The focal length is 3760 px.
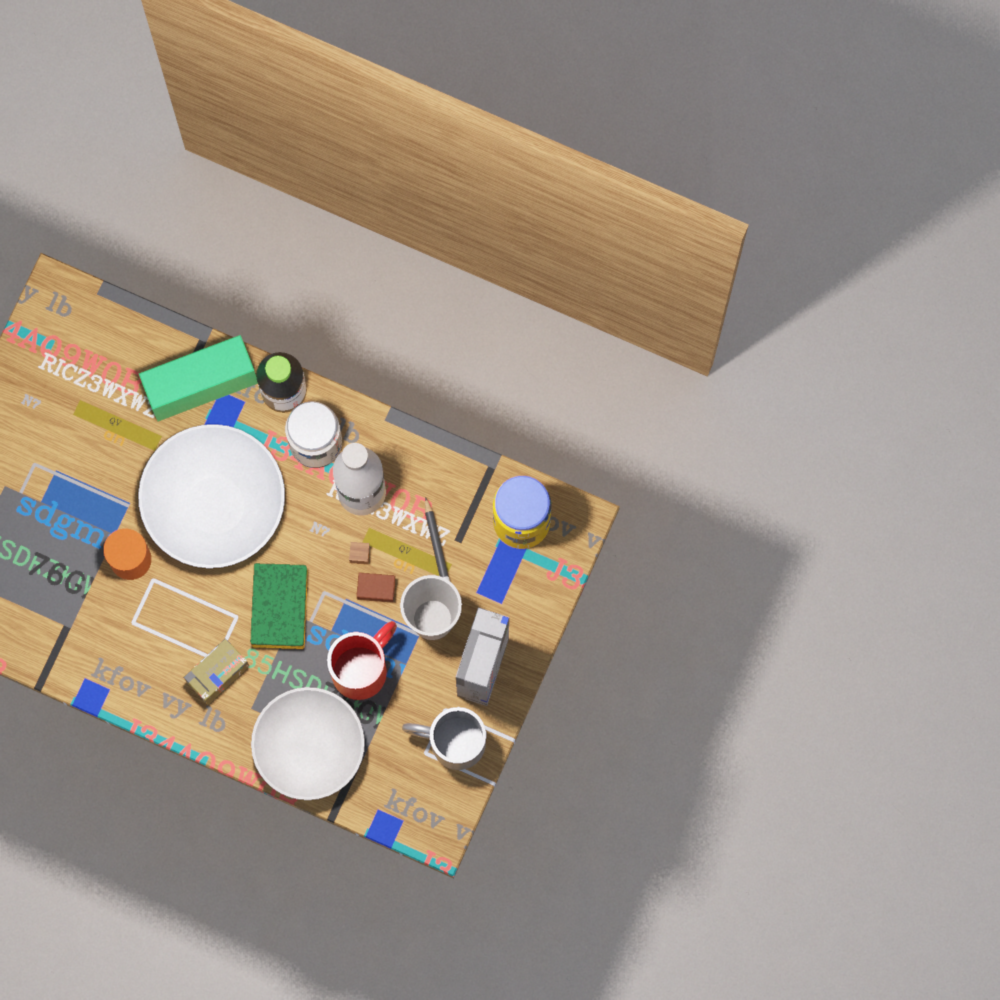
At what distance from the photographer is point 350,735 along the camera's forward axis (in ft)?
15.09

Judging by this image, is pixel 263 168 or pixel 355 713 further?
pixel 263 168

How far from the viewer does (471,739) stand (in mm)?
4612

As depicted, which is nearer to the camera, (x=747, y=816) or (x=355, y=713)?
(x=355, y=713)

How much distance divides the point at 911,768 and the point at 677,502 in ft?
1.63

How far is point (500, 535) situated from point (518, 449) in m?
0.69

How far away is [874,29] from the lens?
542.3cm

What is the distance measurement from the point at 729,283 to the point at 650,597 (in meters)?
0.64

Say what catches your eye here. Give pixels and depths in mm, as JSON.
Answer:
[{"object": "bowl", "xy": [307, 743], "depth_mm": 4611}, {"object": "jar", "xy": [521, 512], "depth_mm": 4535}]

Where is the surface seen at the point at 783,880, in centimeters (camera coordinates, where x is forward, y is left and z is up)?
(519.6, -39.2, -52.6)

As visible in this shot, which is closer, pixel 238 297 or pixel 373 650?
pixel 373 650

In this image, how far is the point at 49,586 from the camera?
4.65 m

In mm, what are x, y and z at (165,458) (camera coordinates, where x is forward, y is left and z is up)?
(4637, 413, 51)

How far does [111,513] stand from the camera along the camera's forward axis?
4.67 metres

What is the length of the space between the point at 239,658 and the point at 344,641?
135mm

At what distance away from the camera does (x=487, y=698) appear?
456.9cm

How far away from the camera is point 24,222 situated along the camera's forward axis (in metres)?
5.37

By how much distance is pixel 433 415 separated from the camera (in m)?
5.32
